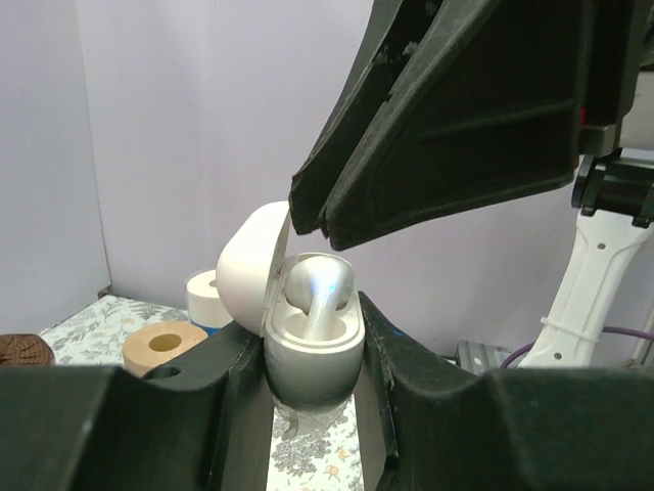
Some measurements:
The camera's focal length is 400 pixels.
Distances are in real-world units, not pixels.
The estimated distance from pixel [17, 287] to pixel [112, 197] is 0.24 m.
Out of pixel [112, 197] and pixel [638, 131], closest to the camera is pixel [638, 131].
As far as I can tell, pixel [17, 287] is 0.68 m from the camera.
In the real scene, pixel [320, 283] and pixel [319, 457] are separated by 0.46 m, point to point.
Between pixel [319, 457] and pixel [338, 161], the one that lies farther from the camera is pixel [319, 457].
